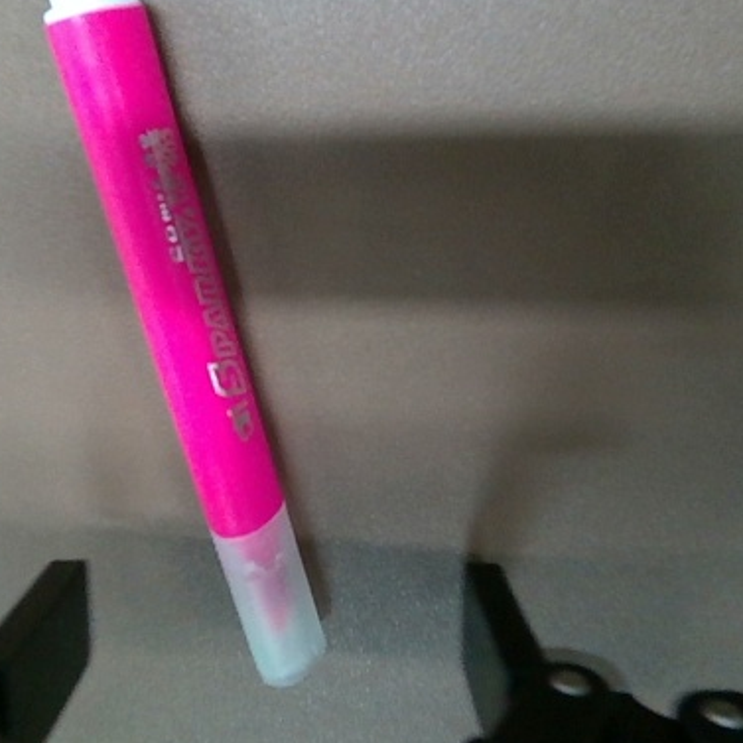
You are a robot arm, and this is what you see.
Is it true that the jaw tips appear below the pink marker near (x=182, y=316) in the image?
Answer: Yes.
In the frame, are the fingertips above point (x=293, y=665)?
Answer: Yes.
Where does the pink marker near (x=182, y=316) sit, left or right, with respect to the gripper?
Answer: Left.
